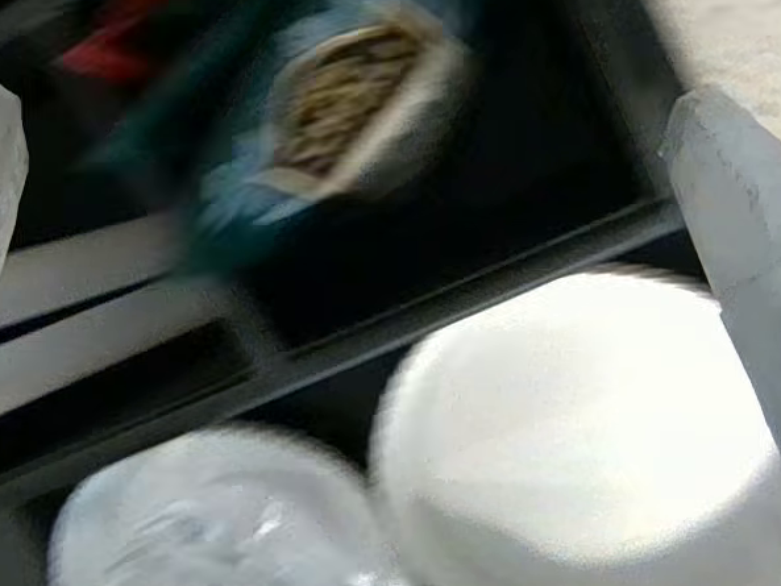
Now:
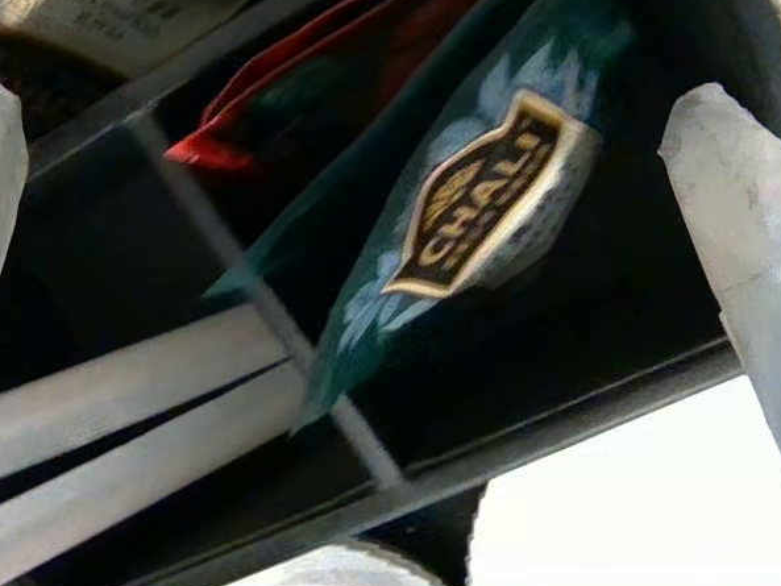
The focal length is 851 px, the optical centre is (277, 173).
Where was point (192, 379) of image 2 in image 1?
[139, 264]
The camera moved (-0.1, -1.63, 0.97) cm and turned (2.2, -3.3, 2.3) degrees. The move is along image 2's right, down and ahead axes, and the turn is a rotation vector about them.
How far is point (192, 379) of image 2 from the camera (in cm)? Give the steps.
In image 1: (139, 264)
Lens distortion: small
Corrected for the turn = (139, 264) rotated by (-2.2, 3.3, -2.3) degrees = (193, 301)
Disparity in y = 301 - 379 = -78 px
Pixels from centre = 301 - 173 = 128 px
Depth = (focal length * move down - pixels from centre * move ahead) / disparity = (851 * (-1.63) - 128 * 0.97) / (-78) = (-1387.13 - 124.16) / (-78) = -1511.29 / (-78) = 19.4 cm
